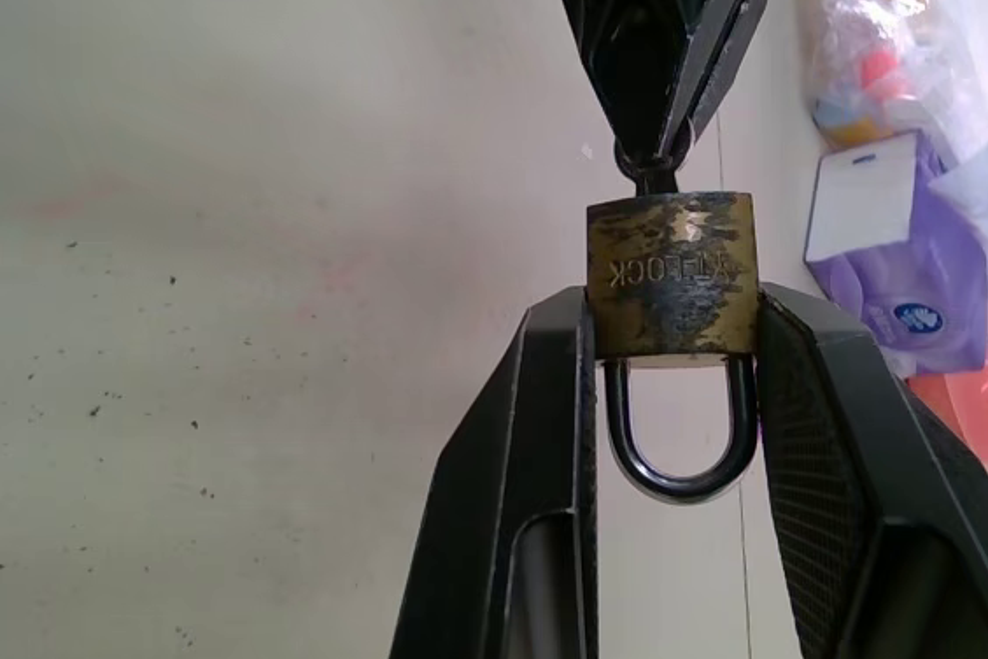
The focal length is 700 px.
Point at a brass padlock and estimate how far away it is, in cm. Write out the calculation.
Pixel: (671, 256)
Edges: (672, 193), (672, 500)
Size in the image = 500 - 193 = 307 px
True size ≈ 4.3 cm
Depth = focal length × true size / size in the image = 700 × 4.3 / 307 = 9.8 cm
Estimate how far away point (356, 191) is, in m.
0.177
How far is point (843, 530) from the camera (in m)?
0.061
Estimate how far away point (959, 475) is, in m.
0.061
